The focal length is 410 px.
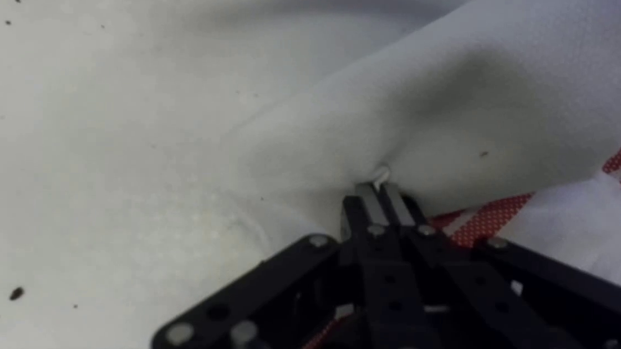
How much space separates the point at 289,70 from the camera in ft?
0.58

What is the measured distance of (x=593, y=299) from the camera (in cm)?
10.1

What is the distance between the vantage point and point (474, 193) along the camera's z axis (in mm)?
169

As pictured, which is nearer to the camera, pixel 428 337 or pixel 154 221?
pixel 428 337

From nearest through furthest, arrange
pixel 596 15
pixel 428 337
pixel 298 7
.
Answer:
pixel 428 337 → pixel 596 15 → pixel 298 7

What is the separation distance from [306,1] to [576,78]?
10.7 centimetres

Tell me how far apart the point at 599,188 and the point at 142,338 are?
214mm

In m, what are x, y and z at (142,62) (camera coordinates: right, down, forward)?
(-0.074, -0.049, 0.176)

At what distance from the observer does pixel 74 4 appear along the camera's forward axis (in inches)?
6.88

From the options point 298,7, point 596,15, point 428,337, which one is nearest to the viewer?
point 428,337

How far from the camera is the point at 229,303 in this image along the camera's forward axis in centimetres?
9.5

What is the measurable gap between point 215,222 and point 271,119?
0.05m

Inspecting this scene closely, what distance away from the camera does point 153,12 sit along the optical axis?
0.17 meters

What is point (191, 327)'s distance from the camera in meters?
0.09

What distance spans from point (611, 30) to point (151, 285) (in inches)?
8.03

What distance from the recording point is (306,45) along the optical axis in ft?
0.57

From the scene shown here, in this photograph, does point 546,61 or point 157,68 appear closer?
point 546,61

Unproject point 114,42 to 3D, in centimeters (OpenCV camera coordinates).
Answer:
(-8.6, -5.8, 17.6)

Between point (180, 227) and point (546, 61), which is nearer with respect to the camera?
point (546, 61)

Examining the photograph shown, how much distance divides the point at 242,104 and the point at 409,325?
0.401 feet

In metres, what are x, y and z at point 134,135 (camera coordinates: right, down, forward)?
(-0.078, -0.017, 0.179)

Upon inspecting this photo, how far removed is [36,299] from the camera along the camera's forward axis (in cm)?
18.4

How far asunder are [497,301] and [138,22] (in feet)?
0.56
